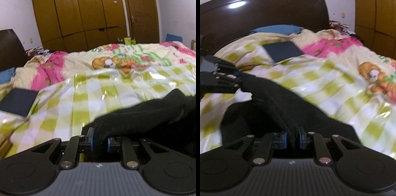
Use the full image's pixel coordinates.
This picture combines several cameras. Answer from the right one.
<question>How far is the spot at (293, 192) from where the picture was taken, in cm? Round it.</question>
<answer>3 cm or so.</answer>
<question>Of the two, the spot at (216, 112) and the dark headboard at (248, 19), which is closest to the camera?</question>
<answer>The spot at (216, 112) sits closer.</answer>
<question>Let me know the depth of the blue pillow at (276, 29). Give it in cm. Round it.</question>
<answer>I'd estimate 65 cm.</answer>
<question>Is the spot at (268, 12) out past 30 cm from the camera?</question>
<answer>yes</answer>
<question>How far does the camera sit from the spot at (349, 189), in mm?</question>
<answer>It's 33 mm away.</answer>
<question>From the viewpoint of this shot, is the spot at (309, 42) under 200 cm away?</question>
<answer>yes</answer>
